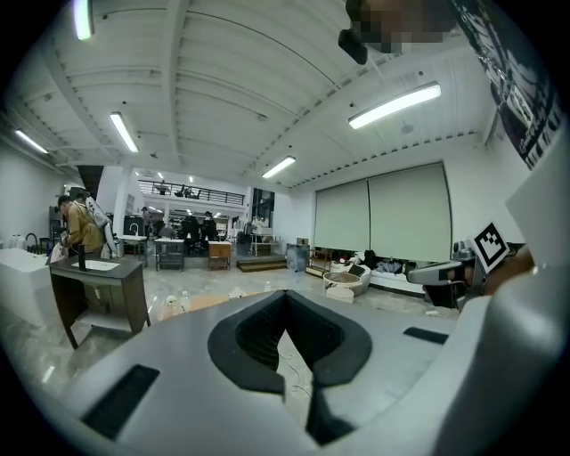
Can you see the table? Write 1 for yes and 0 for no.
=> 1
